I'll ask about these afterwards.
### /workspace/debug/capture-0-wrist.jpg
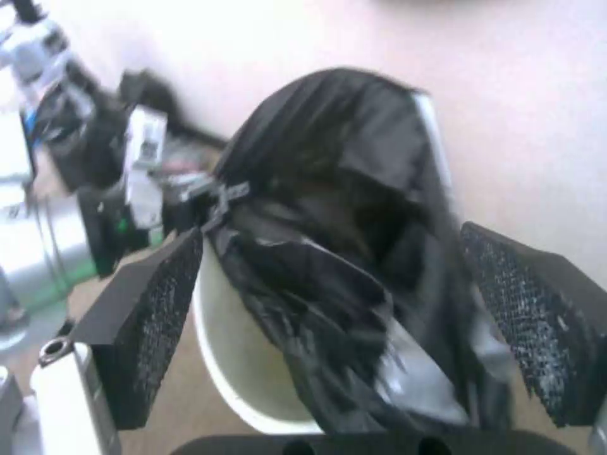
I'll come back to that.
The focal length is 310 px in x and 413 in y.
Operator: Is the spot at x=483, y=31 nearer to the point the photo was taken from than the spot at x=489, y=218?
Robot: Yes
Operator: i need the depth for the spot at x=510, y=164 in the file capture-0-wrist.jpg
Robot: 0.485 m
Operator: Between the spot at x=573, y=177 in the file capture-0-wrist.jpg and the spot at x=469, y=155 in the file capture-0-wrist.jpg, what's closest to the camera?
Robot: The spot at x=573, y=177 in the file capture-0-wrist.jpg
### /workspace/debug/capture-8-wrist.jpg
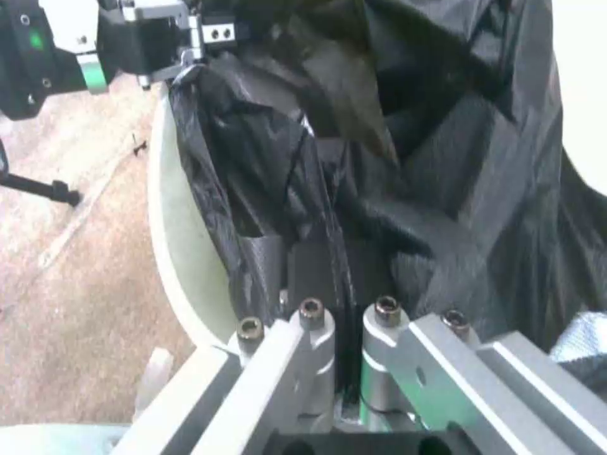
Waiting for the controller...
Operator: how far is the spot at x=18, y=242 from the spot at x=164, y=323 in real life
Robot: 0.509 m
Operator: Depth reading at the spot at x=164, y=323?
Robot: 0.586 m
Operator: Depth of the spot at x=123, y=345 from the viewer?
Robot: 0.589 m
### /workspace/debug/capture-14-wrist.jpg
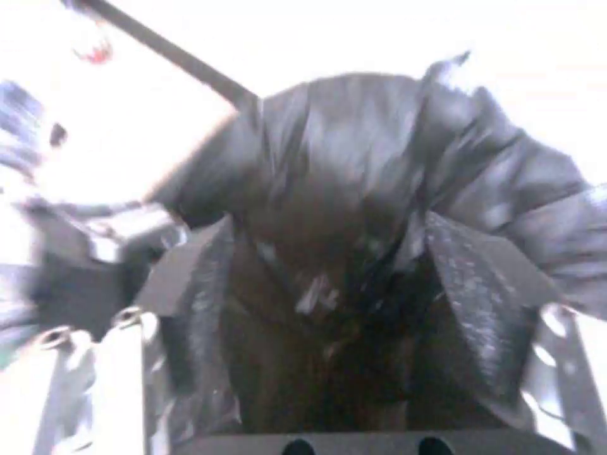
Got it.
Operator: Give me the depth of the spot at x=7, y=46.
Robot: 0.703 m
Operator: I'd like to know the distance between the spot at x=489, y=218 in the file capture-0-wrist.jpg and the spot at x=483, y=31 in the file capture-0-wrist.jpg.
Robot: 0.266 m
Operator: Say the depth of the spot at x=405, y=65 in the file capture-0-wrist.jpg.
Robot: 0.499 m
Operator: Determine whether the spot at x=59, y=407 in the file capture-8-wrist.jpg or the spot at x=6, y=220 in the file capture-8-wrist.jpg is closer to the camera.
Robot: The spot at x=59, y=407 in the file capture-8-wrist.jpg
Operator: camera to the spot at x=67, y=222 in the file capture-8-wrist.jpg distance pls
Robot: 0.758 m
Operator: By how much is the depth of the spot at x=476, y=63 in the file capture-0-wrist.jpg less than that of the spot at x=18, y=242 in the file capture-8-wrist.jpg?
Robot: 0.337 m
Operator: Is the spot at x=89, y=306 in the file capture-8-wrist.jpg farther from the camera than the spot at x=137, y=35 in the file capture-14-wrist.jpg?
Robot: No
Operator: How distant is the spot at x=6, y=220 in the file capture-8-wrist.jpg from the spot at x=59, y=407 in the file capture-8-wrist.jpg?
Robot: 0.489 m
